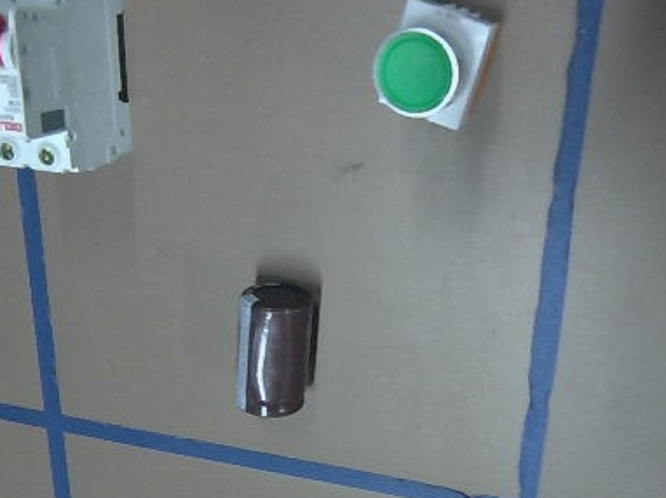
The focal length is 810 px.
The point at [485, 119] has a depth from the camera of 30.6 cm.
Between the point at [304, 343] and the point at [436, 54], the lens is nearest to the point at [436, 54].
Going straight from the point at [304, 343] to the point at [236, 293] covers 4.3 cm.
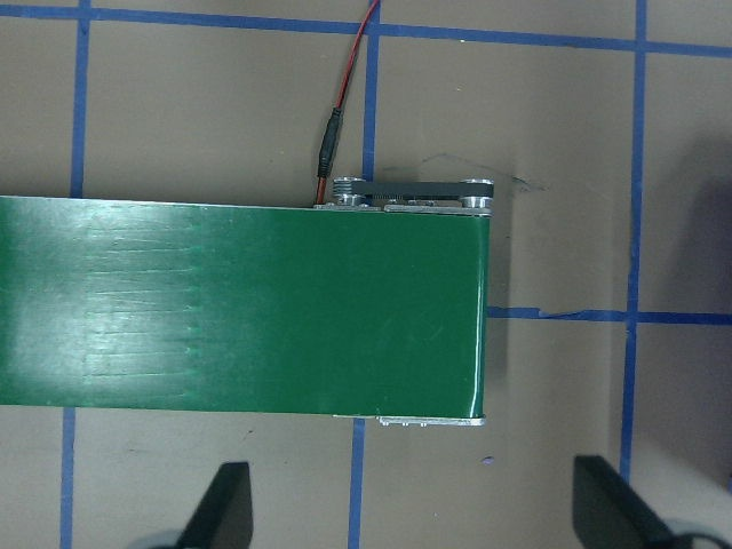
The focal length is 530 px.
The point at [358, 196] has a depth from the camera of 41.3 cm.
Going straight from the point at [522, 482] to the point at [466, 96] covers 34.1 cm.
